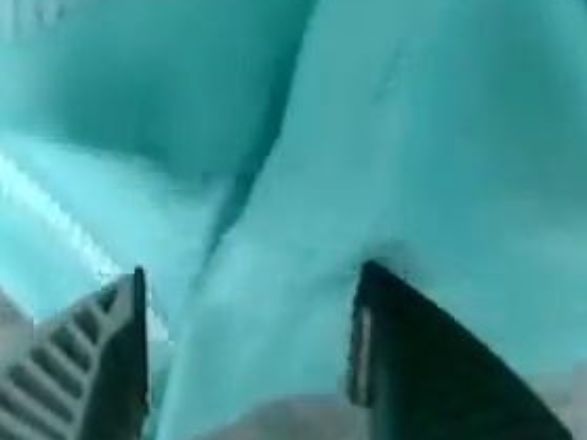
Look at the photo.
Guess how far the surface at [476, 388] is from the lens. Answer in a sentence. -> I'd estimate 10.9 centimeters.
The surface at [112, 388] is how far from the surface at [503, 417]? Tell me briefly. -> About 4.3 centimeters, straight-line.
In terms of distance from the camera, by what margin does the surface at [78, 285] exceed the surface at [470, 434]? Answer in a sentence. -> I'd say 3.9 centimeters.
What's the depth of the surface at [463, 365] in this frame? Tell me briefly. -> 11.3 centimeters or so.
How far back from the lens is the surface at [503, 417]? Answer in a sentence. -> Its depth is about 10.4 centimeters.
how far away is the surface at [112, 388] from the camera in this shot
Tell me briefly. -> 11.1 centimeters, roughly.
